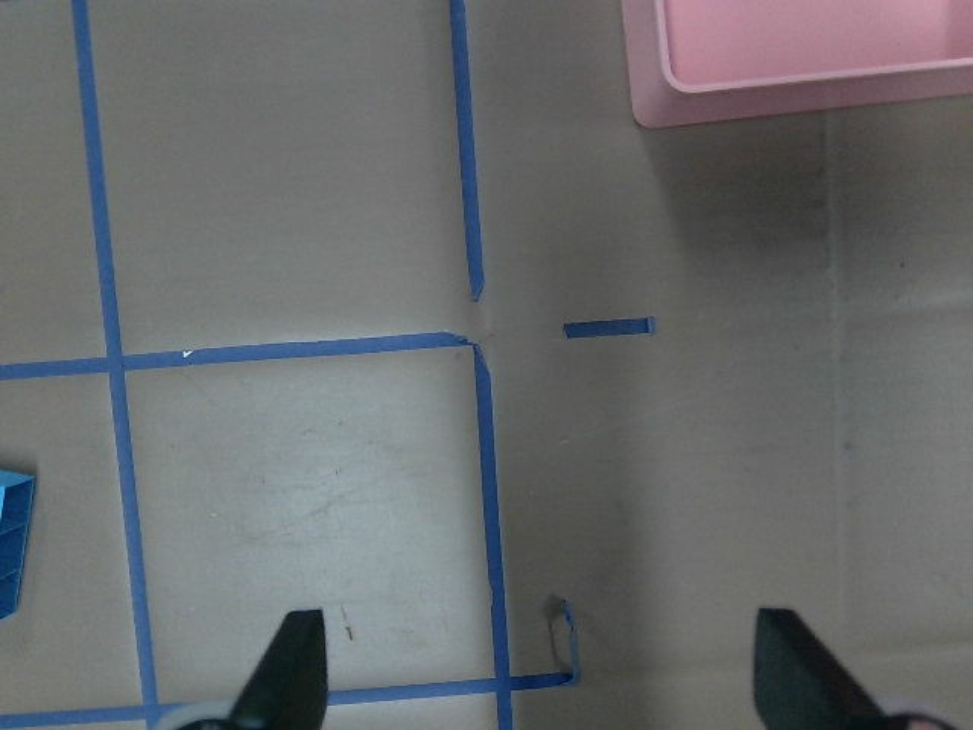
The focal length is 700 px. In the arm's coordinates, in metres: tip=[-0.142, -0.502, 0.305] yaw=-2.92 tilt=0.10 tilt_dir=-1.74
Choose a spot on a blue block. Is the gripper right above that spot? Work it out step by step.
Blue block: at (15, 485)
Going straight down, the gripper lands at: (496, 442)
Offset right in the picture ≈ -0.307 m
Offset up in the picture ≈ -0.017 m
Picture right, in the arm's axes = (cos(yaw), sin(yaw)) = (cos(-2.92), sin(-2.92)) = (-0.976, -0.220)
Picture up, in the arm's axes = (-sin(yaw), cos(yaw)) = (0.220, -0.976)
Move = offset right * picture right + offset up * picture up = -0.307 * (-0.976, -0.220) + (-0.017) * (0.220, -0.976) = (0.296, 0.084) m
New position = tip + move = (-0.142, -0.502) + (0.296, 0.084) = (0.154, -0.418) m
Distance to move = sqrt(0.296^2 + 0.084^2) = 0.308 m
Lined up (within 0.02 m)? 0.308 >= 0.02, so no
